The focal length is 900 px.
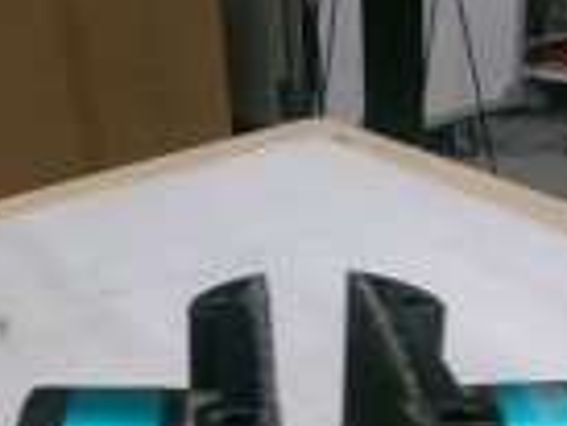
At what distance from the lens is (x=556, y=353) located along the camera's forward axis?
0.444m

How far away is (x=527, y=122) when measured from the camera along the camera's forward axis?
3.001m

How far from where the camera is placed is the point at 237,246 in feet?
1.952

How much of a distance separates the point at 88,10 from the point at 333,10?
532mm

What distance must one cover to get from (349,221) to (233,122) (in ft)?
6.691

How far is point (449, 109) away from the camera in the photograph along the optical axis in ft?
8.715

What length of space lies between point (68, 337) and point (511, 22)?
243.1 centimetres

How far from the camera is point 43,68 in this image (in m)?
1.957

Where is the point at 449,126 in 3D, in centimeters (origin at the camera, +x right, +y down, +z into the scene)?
(47.7, -24.5, 272.6)

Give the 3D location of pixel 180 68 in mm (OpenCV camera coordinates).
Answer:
(-240, -325, 2093)

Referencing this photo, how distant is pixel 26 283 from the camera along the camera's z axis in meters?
0.571

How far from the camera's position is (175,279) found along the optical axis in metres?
0.558

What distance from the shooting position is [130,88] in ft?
6.729

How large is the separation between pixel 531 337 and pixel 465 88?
7.514ft

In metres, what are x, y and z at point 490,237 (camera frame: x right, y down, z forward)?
(0.129, 0.017, 0.579)

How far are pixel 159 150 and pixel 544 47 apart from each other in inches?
60.98

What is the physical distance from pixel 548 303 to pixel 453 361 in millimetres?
79

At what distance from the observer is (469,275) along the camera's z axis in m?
0.531
